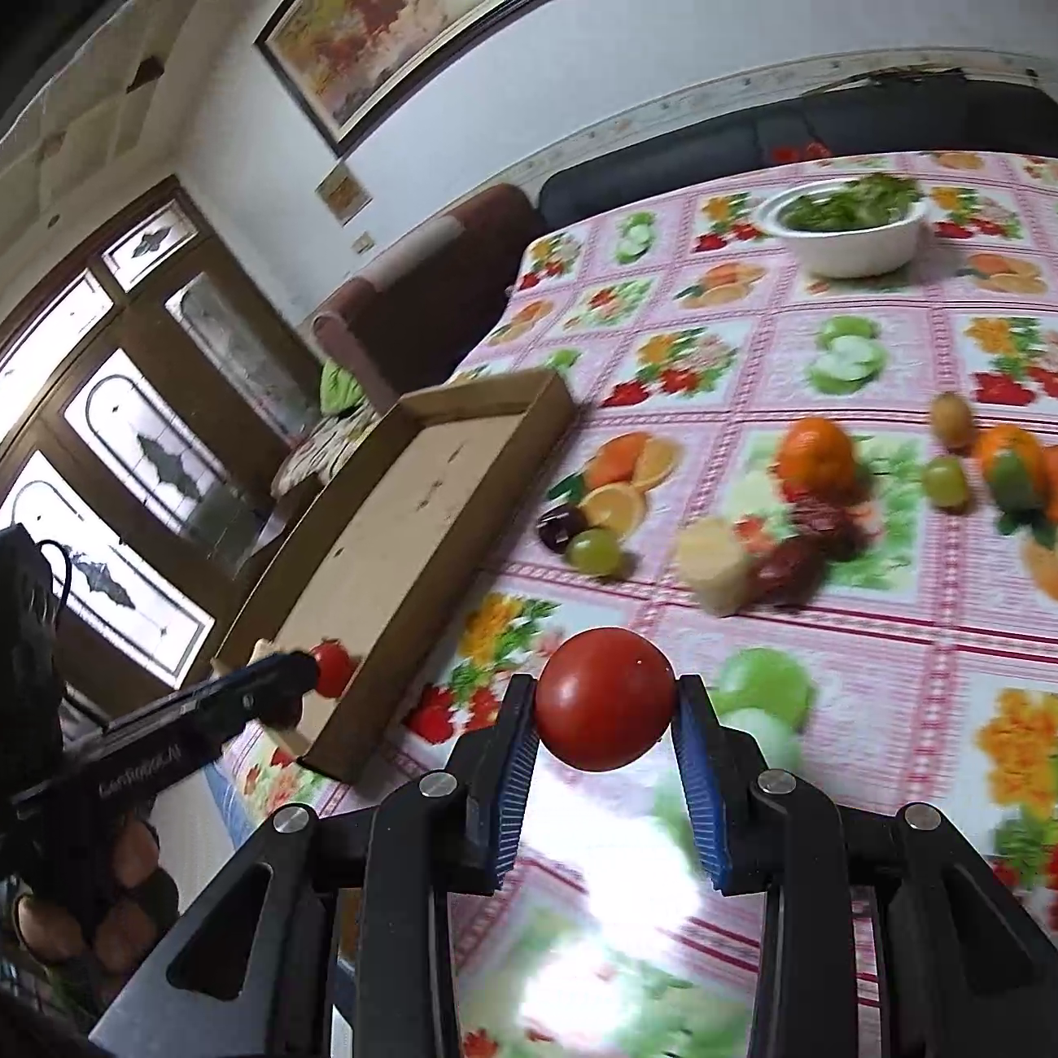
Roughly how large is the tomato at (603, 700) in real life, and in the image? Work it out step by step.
Real size: about 3.3 cm
Opposite edges: (566, 763), (641, 637)
Size in pixels = sqrt((641 - 566)^2 + (763 - 637)^2) = 147 px
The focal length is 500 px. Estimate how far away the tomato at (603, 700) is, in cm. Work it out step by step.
Depth = focal length * real size / size in pixels = 500 * 3.3 / 147 = 11.2 cm
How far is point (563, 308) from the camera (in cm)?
50.4
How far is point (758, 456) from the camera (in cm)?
24.8
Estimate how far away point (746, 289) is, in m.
0.36
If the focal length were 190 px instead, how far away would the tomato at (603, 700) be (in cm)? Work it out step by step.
Depth = focal length * real size / size in pixels = 190 * 3.3 / 147 = 4.3 cm
